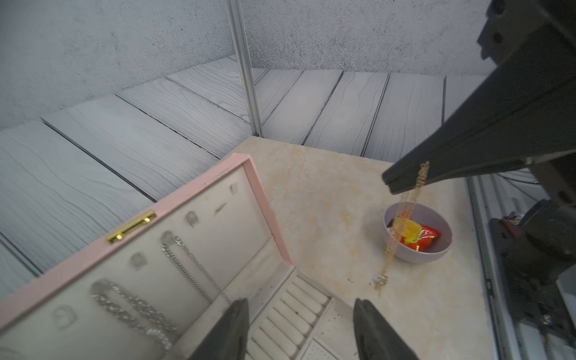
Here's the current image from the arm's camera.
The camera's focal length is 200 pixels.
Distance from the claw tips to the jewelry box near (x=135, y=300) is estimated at 14.6 cm.
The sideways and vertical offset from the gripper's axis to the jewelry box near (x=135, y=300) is 12.7 cm left and 5.7 cm down.
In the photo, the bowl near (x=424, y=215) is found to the right of the gripper.
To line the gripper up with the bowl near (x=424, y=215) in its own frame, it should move 24.9 cm right and 12.6 cm down.
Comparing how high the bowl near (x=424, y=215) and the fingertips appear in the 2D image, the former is higher.
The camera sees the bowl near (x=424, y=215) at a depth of 38.6 cm.
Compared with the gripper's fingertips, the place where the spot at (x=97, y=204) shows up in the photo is higher.
